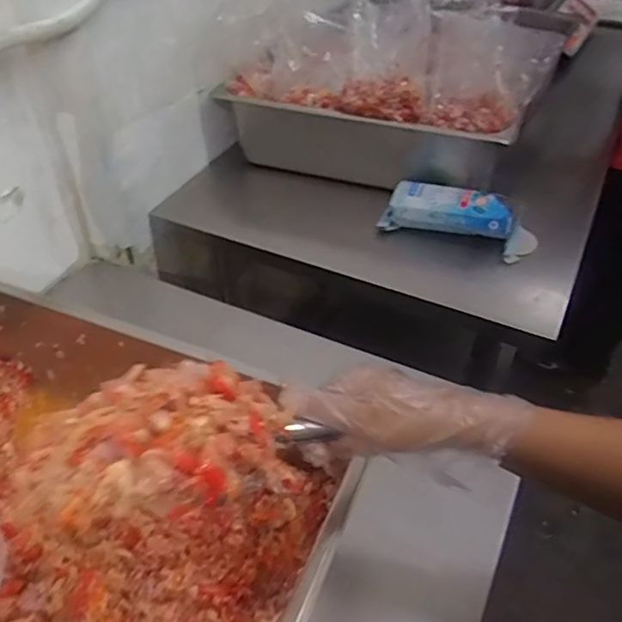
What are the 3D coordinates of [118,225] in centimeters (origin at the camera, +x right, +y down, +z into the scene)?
(-32.8, -14.5, 99.7)

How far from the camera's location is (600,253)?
5.370 ft

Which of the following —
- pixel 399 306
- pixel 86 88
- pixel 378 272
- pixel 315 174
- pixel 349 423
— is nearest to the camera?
pixel 349 423

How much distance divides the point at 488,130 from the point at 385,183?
21.5 centimetres

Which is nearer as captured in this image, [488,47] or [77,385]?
[77,385]

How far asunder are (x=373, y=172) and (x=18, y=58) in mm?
592

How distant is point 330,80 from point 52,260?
0.56 meters

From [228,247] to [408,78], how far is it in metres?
0.42

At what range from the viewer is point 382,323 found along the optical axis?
3.128 feet

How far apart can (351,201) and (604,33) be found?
40.81 inches

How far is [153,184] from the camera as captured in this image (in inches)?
41.36

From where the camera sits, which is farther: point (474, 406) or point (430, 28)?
point (430, 28)

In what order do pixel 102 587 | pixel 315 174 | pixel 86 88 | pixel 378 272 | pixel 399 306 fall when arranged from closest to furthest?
pixel 102 587 → pixel 86 88 → pixel 399 306 → pixel 378 272 → pixel 315 174

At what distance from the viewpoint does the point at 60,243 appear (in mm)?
897

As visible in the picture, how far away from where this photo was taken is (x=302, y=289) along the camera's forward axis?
980 millimetres

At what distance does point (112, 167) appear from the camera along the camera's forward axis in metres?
0.93

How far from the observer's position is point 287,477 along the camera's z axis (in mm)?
581

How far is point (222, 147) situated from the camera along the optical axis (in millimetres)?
1201

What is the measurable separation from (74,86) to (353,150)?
47.0cm

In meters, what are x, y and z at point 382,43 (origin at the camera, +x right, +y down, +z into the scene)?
(0.127, -0.472, 1.036)

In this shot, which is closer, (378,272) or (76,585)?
(76,585)

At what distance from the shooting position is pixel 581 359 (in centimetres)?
180.1

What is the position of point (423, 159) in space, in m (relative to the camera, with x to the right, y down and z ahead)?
(0.193, -0.259, 1.002)
